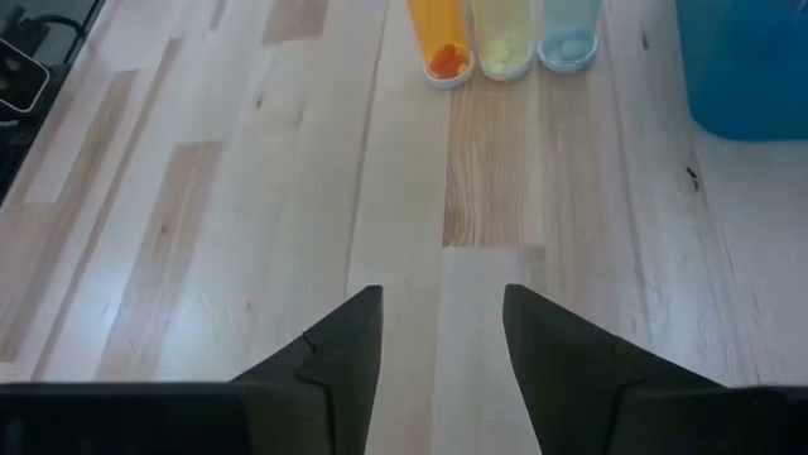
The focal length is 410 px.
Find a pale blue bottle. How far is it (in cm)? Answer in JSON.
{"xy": [570, 30], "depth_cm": 18.8}
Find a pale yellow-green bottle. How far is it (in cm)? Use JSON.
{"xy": [501, 36], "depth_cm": 19.4}
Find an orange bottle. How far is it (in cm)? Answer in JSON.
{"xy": [439, 37], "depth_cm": 19.5}
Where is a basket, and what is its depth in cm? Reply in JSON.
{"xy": [751, 63], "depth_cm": 13.0}
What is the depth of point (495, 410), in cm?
15.3
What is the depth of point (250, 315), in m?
0.197
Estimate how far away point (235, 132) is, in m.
0.250
